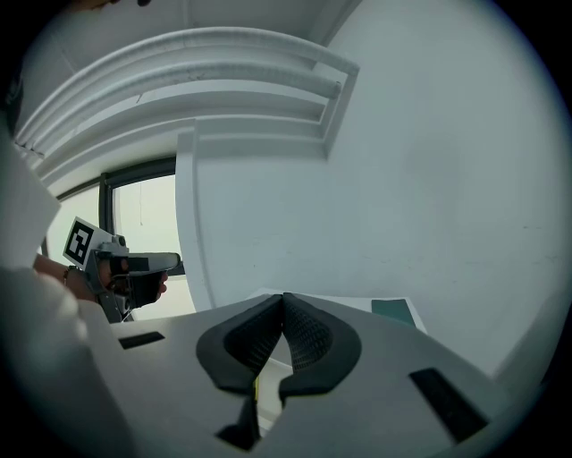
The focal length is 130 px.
Question: Distance of the spot at pixel (281, 257) from the lens?
Answer: 858 mm

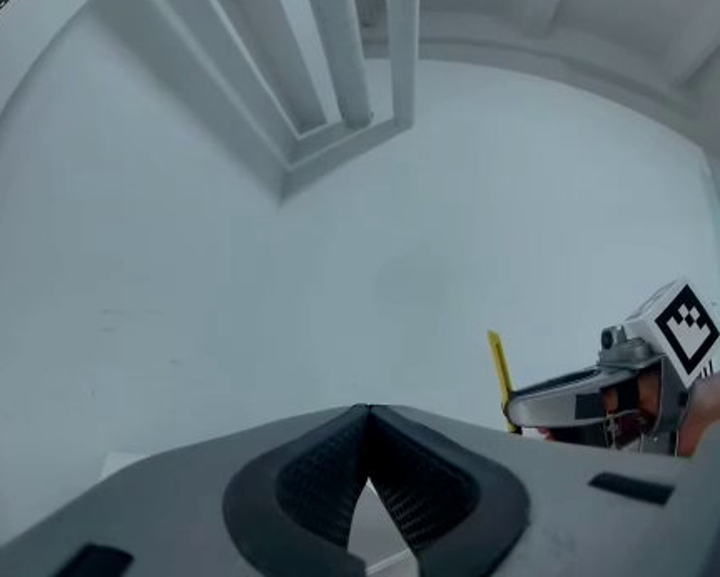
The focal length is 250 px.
Question: Distance of the spot at pixel (241, 239) from the lens?
Answer: 821 mm

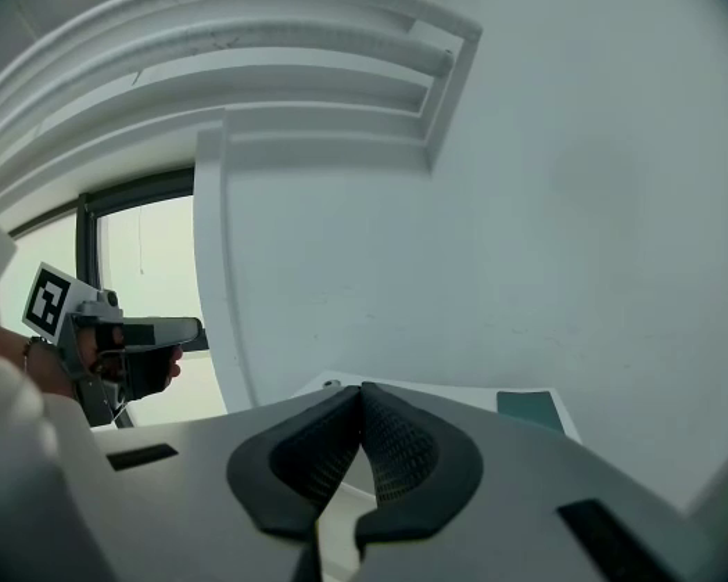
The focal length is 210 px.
Question: Distance of the spot at pixel (427, 94) from the lens?
Answer: 767 mm

